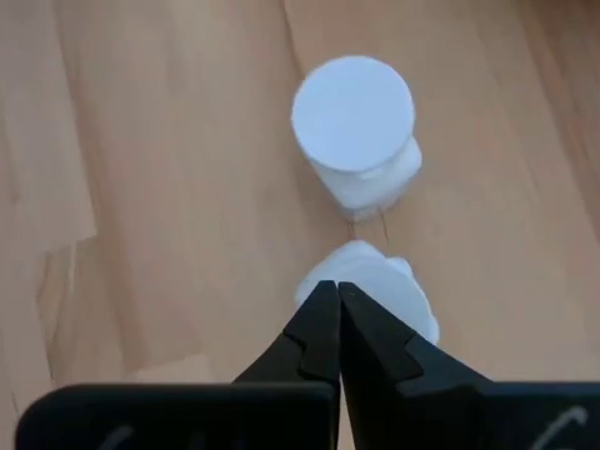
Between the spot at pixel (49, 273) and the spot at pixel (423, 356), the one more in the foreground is the spot at pixel (423, 356).
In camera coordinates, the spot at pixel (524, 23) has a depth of 21 cm.
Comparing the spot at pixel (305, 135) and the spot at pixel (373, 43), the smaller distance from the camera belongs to the spot at pixel (305, 135).
